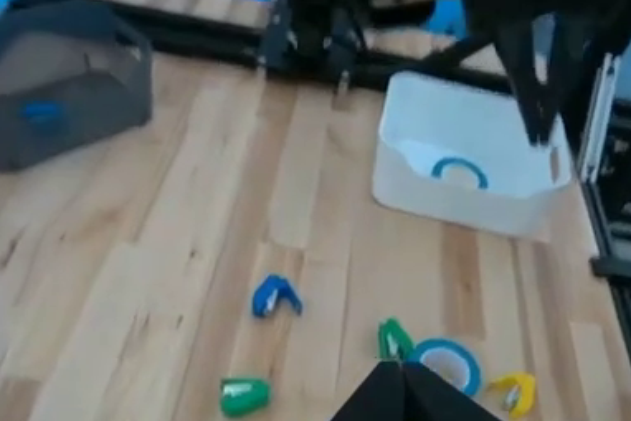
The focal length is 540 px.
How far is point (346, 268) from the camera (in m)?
0.520
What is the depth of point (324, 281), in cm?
50.6
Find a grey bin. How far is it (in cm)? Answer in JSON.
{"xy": [37, 73], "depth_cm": 60.4}
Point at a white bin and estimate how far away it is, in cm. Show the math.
Location: (466, 127)
Edge pixels: (379, 134), (569, 182)
Span in the image = √((569 − 379)² + (182 − 134)²) = 196 px
Real span ≈ 20.9 cm
Depth = focal length × real span / span in the image = 540 × 20.9 / 196 = 57.6 cm
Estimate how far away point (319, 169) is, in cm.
60.1
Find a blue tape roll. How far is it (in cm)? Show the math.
Location: (440, 352)
Edge pixels: (418, 343), (480, 379)
Span in the image = √((480 − 418)² + (379 − 343)²) = 72 px
Real span ≈ 5.8 cm
Depth = focal length × real span / span in the image = 540 × 5.8 / 72 = 43.5 cm
